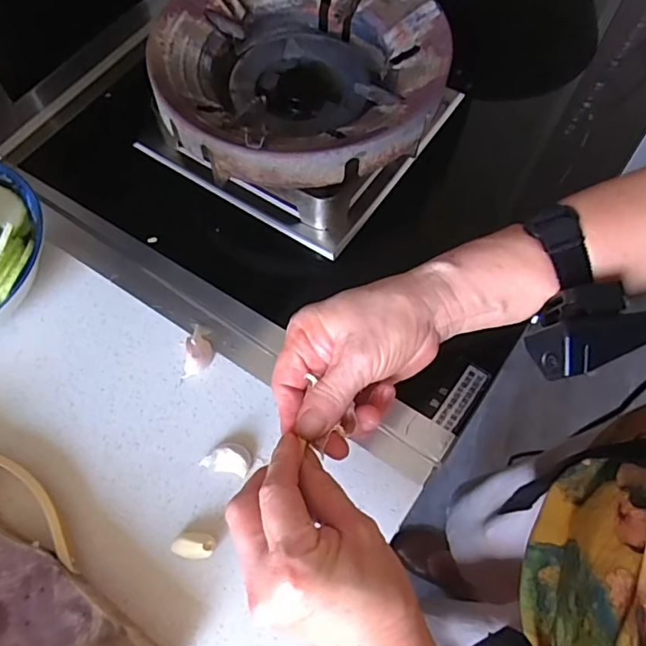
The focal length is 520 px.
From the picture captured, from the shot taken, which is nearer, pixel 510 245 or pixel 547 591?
pixel 510 245

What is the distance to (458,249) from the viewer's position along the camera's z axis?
0.31 meters

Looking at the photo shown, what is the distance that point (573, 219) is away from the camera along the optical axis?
30.4cm

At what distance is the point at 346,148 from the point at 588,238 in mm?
186

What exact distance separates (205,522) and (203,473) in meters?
0.03

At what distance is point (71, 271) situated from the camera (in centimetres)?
44.4

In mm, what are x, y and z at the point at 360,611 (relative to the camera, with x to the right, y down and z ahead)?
(17, 126, 221)

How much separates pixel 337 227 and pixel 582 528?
11.78 inches

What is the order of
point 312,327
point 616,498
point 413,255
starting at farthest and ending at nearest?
point 413,255
point 616,498
point 312,327

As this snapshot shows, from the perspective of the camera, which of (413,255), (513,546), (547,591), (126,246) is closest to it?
(547,591)

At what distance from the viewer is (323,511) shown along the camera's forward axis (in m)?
0.26

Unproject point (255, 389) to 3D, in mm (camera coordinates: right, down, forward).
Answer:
(-53, 53, 402)

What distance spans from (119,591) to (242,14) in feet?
1.68

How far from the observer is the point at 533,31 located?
90.2 cm

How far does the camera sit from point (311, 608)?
219 mm

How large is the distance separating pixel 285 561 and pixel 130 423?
21.6 cm

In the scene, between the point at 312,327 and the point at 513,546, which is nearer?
the point at 312,327

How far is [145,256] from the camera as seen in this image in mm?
455

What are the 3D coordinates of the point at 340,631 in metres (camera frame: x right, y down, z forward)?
(0.008, 0.137, 0.223)

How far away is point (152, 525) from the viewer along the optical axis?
0.35m

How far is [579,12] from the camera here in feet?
2.84

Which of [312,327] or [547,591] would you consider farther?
[547,591]

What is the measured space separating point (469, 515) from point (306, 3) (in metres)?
0.69
